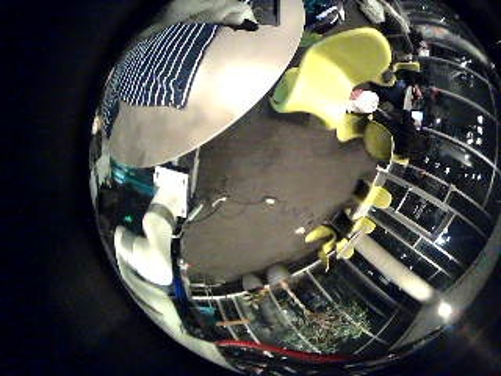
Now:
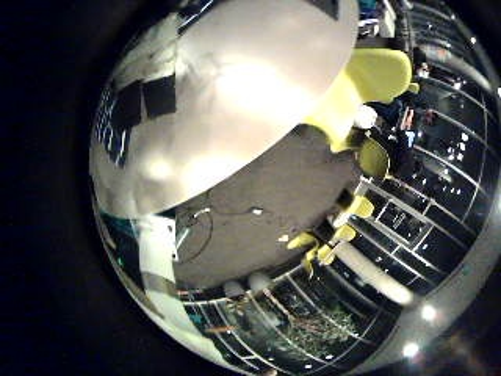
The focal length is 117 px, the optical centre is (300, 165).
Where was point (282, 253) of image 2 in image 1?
[300, 246]
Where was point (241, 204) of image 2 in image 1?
[255, 193]
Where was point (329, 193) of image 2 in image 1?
[344, 184]
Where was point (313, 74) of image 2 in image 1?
[267, 66]
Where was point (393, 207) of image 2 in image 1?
[413, 196]
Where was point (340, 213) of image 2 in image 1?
[358, 207]
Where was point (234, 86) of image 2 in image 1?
[219, 84]
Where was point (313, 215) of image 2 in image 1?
[329, 207]
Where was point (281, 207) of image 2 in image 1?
[293, 197]
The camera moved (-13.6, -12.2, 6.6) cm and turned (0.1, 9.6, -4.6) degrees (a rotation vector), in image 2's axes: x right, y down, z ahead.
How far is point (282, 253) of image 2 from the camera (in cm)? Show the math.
Match in image 1: (300, 246)
Lens distortion: too large to triangulate
Depth ≈ 216.6 cm
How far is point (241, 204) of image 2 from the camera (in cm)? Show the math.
Match in image 1: (255, 193)
Lens distortion: too large to triangulate
Depth ≈ 107.9 cm
